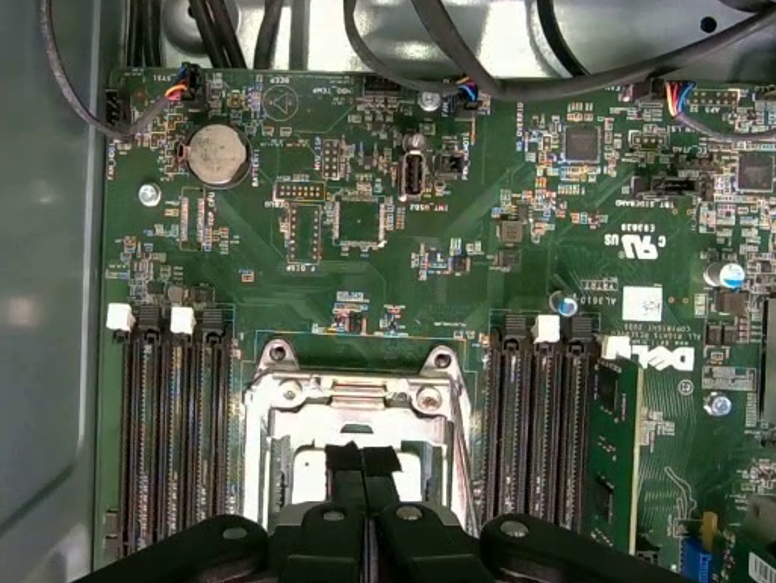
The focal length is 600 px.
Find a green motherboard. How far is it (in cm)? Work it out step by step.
Pixel: (351, 224)
Edge pixels: (103, 315), (764, 338)
Apparent size = sqrt((764 - 103)**2 + (338 - 315)**2) = 661 px
Actual size ~ 21.8 cm
Distance = focal length * actual size / apparent size = 600 * 21.8 / 661 = 19.8 cm
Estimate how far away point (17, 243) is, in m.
0.16
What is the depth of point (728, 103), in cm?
19.9
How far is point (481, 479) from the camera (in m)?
0.20
